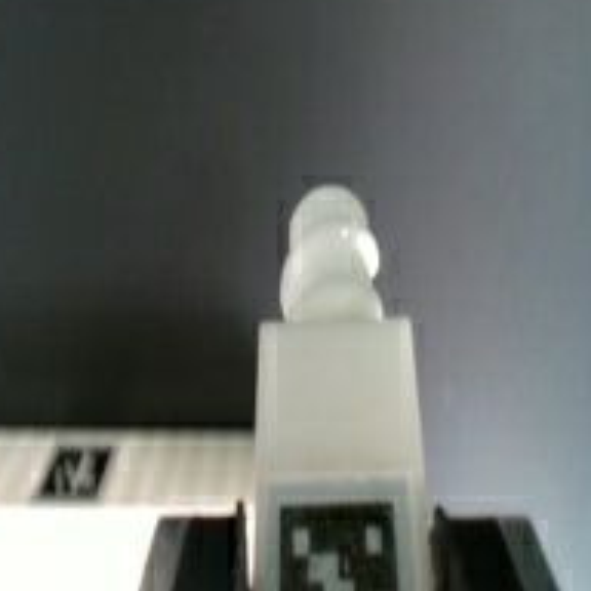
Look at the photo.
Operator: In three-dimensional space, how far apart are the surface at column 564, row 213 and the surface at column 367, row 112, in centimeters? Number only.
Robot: 8.1
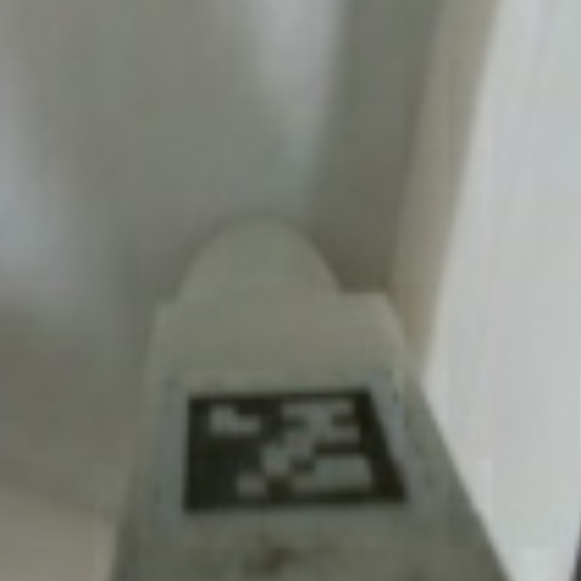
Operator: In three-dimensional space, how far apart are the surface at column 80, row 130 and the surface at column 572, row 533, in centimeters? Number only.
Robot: 8.0
